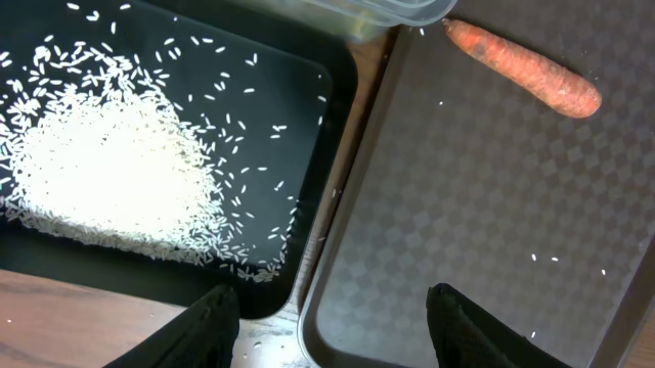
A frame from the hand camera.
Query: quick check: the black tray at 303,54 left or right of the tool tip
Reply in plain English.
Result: The side of the gripper that the black tray at 303,54 is on is the left.
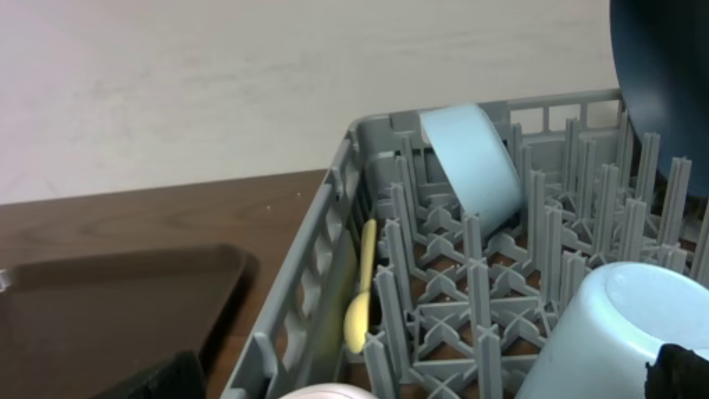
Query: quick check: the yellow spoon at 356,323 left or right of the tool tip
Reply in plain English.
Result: The side of the gripper that the yellow spoon at 356,323 is on is the left.
